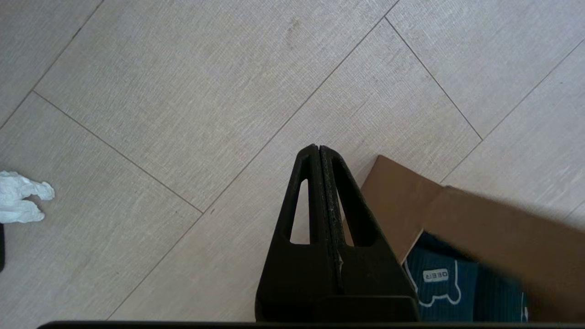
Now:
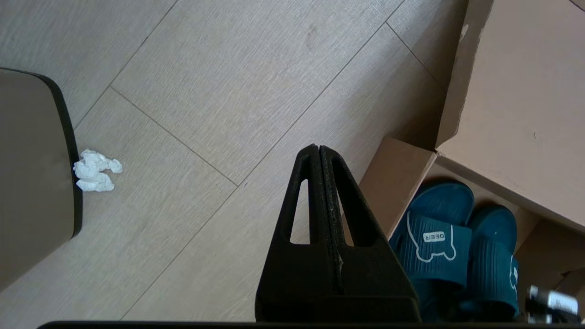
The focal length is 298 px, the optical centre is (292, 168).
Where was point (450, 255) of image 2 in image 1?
[455, 297]
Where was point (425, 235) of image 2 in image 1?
[425, 273]
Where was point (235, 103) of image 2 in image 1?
[197, 114]
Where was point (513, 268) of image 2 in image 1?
[523, 309]
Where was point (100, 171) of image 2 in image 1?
[24, 198]
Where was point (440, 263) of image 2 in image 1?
[443, 308]
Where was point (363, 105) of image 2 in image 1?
[355, 118]
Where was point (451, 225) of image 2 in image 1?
[456, 261]
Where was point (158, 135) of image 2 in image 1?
[101, 152]
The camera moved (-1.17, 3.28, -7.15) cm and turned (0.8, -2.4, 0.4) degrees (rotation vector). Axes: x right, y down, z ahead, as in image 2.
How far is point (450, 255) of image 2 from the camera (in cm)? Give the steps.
Same point in image 1: (455, 297)
Lens distortion: small
With the camera's turn undone = (455, 297) rotated by (-0.8, 2.4, -0.4) degrees = (474, 304)
Shift in y = 304 − 255 = 49 px
Pixels from centre = 304 − 168 = 136 px
Depth = (focal length × move down − pixels from centre × move ahead) ÷ shift = (298 × 3.28 − 136 × (-7.15)) ÷ 49 = (977.44 − (-972.4)) ÷ 49 = 1949.84 ÷ 49 = 39.8 cm
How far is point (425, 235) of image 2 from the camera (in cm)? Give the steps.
Same point in image 1: (425, 273)
Lens distortion: small
With the camera's turn undone = (425, 273) rotated by (-0.8, 2.4, -0.4) degrees = (442, 279)
Shift in y = 279 − 235 = 44 px
Pixels from centre = 279 − 168 = 111 px
Depth = (focal length × move down − pixels from centre × move ahead) ÷ shift = (298 × 3.28 − 111 × (-7.15)) ÷ 44 = (977.44 − (-793.65)) ÷ 44 = 1771.09 ÷ 44 = 40.3 cm
